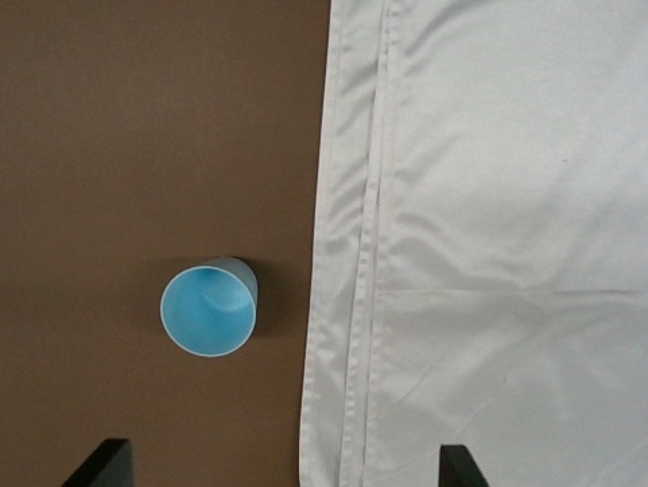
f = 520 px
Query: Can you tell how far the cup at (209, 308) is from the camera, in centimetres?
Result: 49.4
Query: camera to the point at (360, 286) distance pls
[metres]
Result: 0.490
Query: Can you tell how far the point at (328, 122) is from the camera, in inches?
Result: 18.3
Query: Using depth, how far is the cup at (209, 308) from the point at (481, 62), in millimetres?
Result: 327
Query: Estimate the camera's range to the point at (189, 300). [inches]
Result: 18.6
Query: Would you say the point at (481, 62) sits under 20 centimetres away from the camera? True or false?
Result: false
